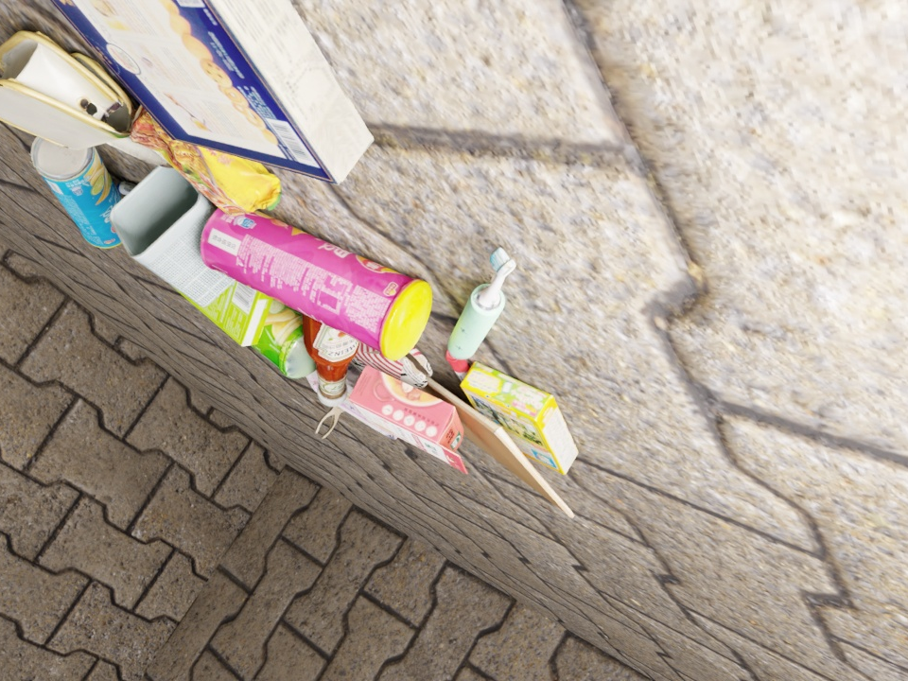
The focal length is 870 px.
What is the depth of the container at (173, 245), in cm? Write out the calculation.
Edges: (132, 190), (230, 287)
Real size across the view ≈ 13.7 cm
Size in the image = sqrt((230 - 132)^2 + (287 - 190)^2) = 138 px
Distance from the camera = focal length * real size / size in the image = 870 * 13.7 / 138 = 86.4 cm
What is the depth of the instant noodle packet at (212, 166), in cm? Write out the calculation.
Edges: (130, 132), (278, 202)
Real size across the view ≈ 13.7 cm
Size in the image = sqrt((278 - 130)^2 + (202 - 132)^2) = 164 px
Distance from the camera = focal length * real size / size in the image = 870 * 13.7 / 164 = 72.7 cm
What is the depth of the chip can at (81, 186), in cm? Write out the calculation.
Edges: (36, 137), (114, 247)
Real size across the view ≈ 16.2 cm
Size in the image = sqrt((114 - 36)^2 + (247 - 137)^2) = 135 px
Distance from the camera = focal length * real size / size in the image = 870 * 16.2 / 135 = 104.4 cm
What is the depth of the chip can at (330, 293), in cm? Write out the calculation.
Edges: (200, 234), (426, 327)
Real size across the view ≈ 21.5 cm
Size in the image = sqrt((426 - 200)^2 + (327 - 234)^2) = 244 px
Distance from the camera = focal length * real size / size in the image = 870 * 21.5 / 244 = 76.7 cm
